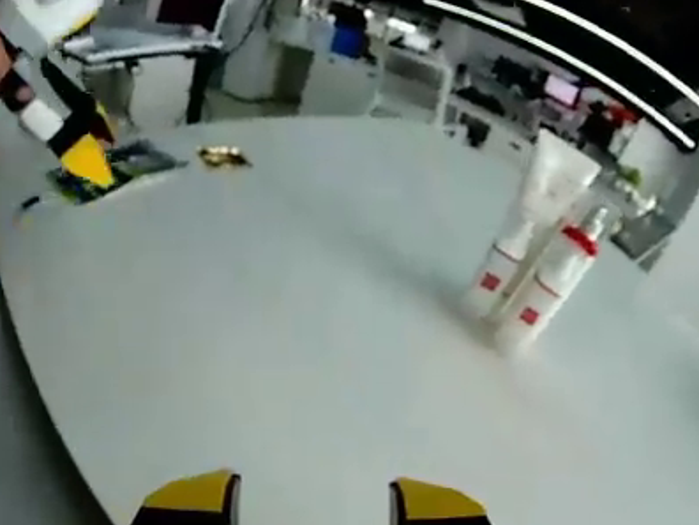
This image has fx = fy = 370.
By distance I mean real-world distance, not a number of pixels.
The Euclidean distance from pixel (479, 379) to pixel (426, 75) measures 1845 millimeters.
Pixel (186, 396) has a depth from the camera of 194 millimeters.
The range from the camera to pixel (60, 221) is 277 millimeters.
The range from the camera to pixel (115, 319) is 219 millimeters.
